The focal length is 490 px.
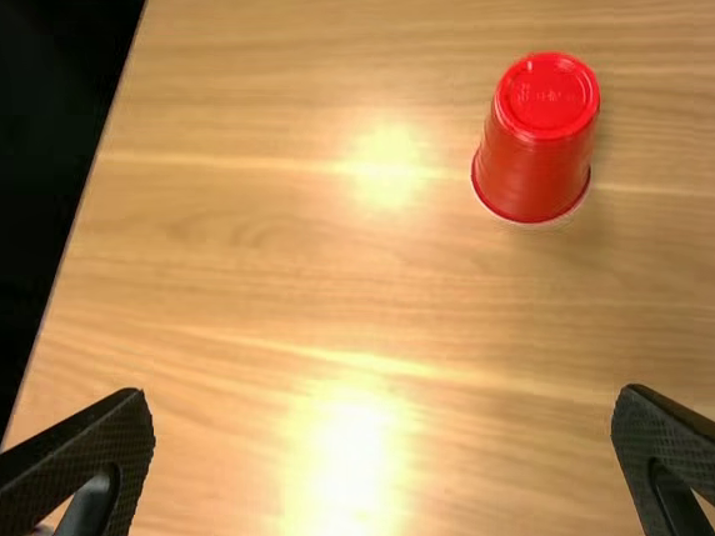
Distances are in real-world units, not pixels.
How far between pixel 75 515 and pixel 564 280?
363 millimetres

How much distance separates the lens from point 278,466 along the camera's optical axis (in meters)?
0.389

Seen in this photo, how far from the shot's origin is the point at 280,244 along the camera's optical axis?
0.431 metres

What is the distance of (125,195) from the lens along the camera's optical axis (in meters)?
0.481

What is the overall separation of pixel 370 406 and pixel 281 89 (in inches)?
11.98

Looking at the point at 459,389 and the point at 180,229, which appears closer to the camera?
the point at 459,389

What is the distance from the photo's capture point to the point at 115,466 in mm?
72

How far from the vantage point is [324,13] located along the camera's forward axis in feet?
1.566

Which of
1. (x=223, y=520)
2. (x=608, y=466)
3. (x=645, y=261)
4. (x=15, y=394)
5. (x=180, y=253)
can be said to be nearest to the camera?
(x=608, y=466)

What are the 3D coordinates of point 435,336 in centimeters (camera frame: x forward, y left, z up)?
(38.3, -6.1, -5.4)

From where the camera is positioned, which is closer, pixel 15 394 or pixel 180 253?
pixel 180 253

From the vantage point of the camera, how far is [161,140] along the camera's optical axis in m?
0.486

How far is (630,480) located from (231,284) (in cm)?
39.0

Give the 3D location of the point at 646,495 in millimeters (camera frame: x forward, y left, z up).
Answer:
(73, -44, -35)

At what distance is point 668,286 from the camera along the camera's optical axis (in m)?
0.352

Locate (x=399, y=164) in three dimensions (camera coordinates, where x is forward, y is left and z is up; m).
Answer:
(0.423, -0.037, 0.091)

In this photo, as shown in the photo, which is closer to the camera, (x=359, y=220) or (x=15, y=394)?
(x=359, y=220)

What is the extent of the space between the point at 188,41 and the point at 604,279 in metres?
0.462

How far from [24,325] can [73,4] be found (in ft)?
1.169

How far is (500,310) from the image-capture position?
1.235 ft

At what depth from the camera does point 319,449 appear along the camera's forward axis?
38.4 cm

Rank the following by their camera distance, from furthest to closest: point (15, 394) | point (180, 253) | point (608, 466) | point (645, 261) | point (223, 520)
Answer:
1. point (15, 394)
2. point (180, 253)
3. point (223, 520)
4. point (645, 261)
5. point (608, 466)

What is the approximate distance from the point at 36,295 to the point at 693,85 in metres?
0.648
